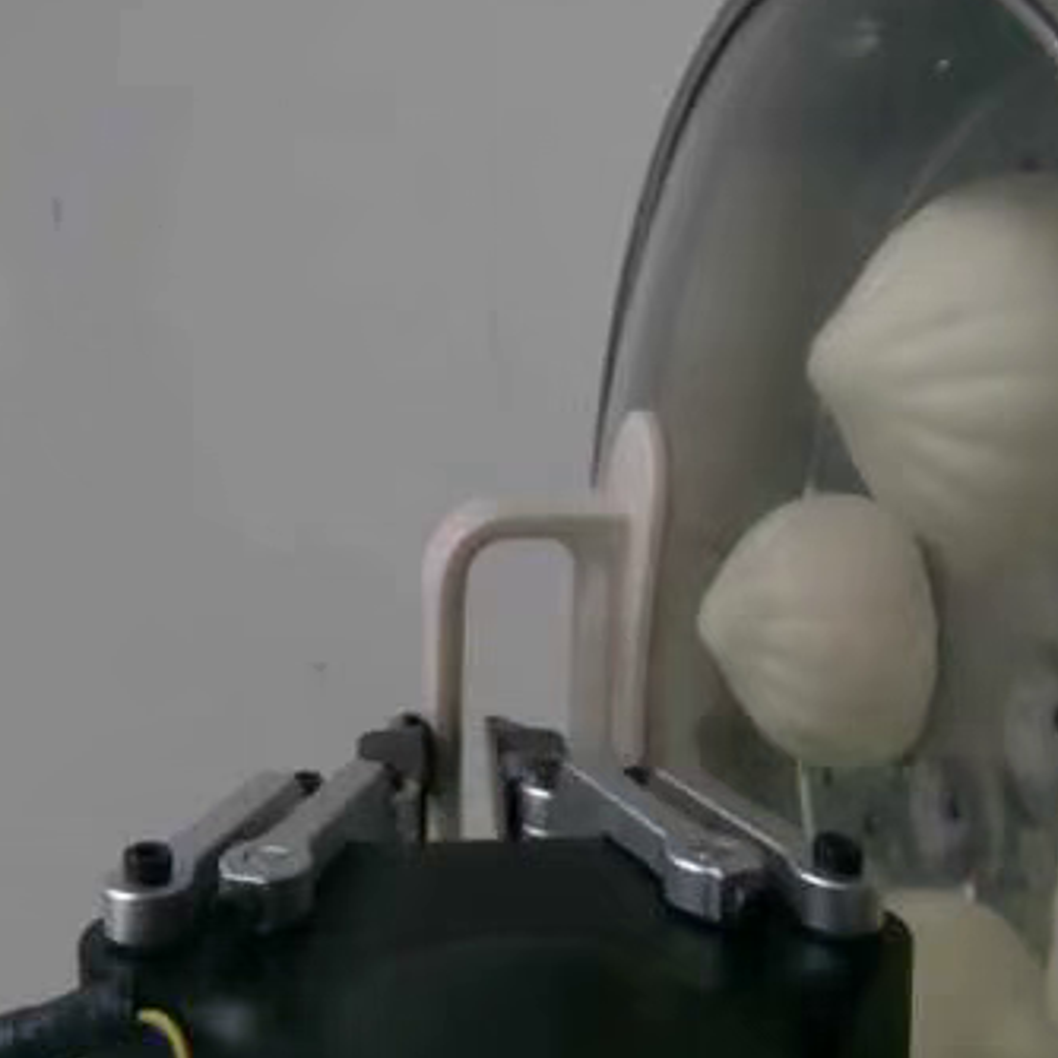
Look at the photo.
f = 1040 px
### Would the steamed baozi at pixel <815, 609> go between two walls 0.09 m apart?
1) Yes
2) No
1) Yes

